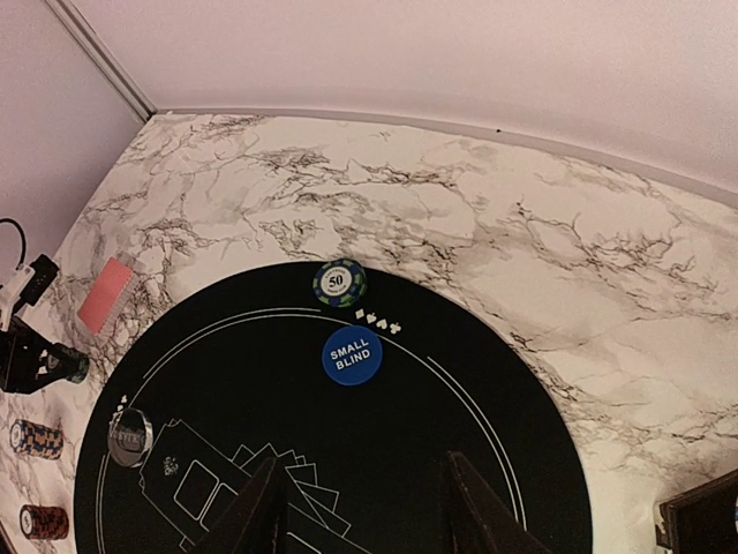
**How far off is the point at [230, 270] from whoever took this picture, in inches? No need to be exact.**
15 inches.

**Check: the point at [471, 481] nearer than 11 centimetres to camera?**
Yes.

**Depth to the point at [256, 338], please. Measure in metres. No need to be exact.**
0.34 metres.

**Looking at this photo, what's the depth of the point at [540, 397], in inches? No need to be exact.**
10 inches.

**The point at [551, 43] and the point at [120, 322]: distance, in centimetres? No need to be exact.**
53 centimetres.

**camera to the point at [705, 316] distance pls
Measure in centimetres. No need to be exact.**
23 centimetres.

